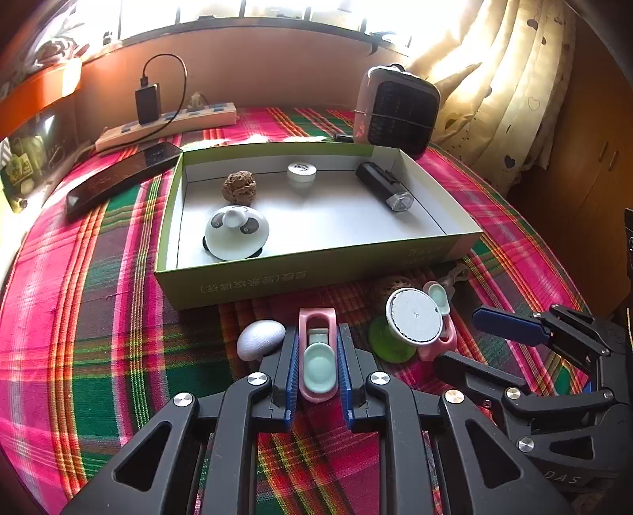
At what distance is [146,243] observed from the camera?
0.513 ft

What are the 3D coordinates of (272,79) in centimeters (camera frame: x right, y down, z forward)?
(-9.6, -41.0, 40.6)

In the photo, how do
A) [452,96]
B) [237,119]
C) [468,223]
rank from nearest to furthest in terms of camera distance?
1. [468,223]
2. [237,119]
3. [452,96]

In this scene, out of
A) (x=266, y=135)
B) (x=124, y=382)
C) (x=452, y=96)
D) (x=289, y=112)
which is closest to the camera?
(x=124, y=382)

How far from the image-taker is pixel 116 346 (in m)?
0.104

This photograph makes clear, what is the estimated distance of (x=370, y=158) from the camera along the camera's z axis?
25.4 cm

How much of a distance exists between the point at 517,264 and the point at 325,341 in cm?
26.5

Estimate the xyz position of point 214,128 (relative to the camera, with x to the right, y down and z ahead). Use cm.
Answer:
(-16.4, -22.7, 32.0)

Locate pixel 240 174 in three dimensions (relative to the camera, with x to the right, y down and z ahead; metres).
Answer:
(-0.060, -0.075, 0.176)

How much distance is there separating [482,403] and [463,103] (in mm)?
728

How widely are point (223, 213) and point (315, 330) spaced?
0.324 ft

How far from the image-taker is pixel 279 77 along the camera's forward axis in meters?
0.406

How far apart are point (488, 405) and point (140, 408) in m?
0.171

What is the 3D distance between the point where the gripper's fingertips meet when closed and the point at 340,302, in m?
0.030

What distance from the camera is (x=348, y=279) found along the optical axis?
0.512 feet

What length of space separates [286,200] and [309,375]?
0.152 meters

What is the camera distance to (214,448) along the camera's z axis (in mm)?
46

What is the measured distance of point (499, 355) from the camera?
140 mm

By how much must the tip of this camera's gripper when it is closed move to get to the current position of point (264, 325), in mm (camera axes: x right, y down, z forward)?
(-24, -9, -22)

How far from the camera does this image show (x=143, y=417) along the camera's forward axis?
0.278 feet

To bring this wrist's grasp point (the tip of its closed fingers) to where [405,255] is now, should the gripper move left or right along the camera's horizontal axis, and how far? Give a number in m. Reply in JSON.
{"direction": "right", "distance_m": 0.059}

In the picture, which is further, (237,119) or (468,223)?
(237,119)

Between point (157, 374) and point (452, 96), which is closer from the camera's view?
point (157, 374)

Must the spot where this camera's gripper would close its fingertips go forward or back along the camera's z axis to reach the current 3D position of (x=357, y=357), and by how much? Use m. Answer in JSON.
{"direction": "back", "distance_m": 0.038}

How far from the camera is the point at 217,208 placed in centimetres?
18.6

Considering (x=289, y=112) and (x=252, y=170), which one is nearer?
(x=252, y=170)

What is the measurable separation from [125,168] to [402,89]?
35.3 centimetres
